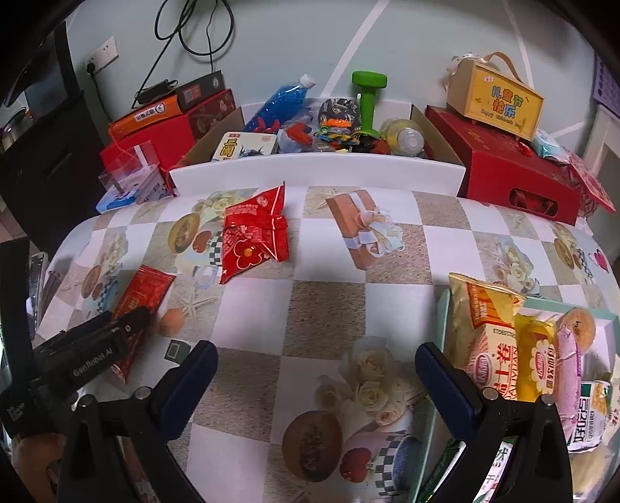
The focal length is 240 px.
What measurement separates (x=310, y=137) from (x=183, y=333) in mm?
354

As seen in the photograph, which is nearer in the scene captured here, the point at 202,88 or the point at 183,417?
the point at 183,417

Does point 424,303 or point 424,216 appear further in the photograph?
point 424,216

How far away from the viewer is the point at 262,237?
0.173m

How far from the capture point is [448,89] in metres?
0.352

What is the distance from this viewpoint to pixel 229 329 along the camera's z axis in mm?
182

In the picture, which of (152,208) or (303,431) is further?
(152,208)

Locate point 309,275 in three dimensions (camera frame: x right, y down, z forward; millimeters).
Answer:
(-4, 2, 205)

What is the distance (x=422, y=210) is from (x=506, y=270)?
0.375 ft

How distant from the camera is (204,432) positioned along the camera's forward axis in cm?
13.3

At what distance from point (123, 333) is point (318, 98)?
0.557m

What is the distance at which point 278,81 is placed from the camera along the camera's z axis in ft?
1.345

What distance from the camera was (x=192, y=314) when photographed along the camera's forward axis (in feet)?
0.625

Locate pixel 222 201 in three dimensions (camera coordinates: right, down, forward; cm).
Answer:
(-10.8, -8.4, 25.6)

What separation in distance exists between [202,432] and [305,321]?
0.397 feet

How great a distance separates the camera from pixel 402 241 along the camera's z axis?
0.214m

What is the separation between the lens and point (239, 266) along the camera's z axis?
19.7cm

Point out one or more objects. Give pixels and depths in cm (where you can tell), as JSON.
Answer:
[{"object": "green dumbbell", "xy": [366, 101], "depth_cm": 39.1}, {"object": "pale green tray", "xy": [608, 317]}]
